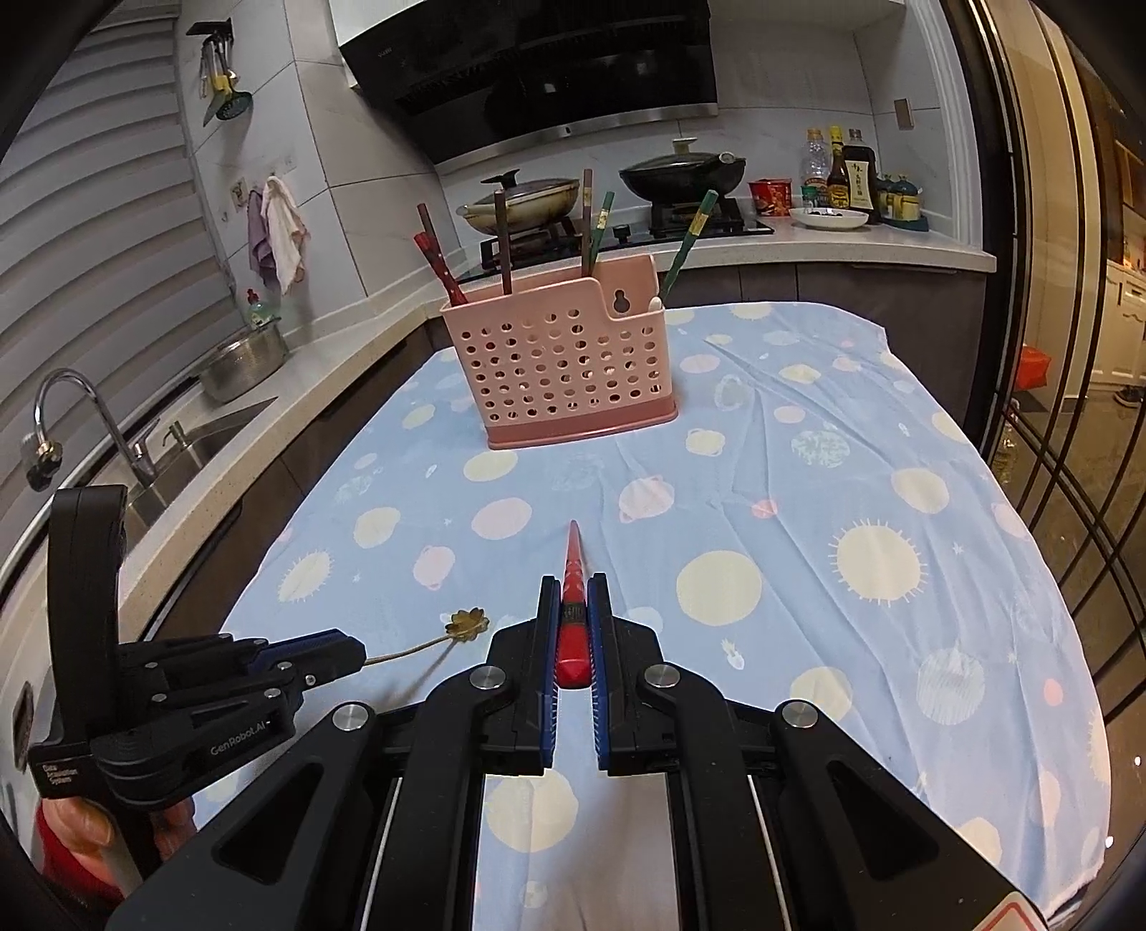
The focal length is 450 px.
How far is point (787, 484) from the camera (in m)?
0.30
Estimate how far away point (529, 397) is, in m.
0.40
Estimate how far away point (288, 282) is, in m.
0.82
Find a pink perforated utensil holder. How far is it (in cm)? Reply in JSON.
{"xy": [566, 357], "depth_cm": 36.8}
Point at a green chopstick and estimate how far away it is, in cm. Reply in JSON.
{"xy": [710, 198], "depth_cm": 27.0}
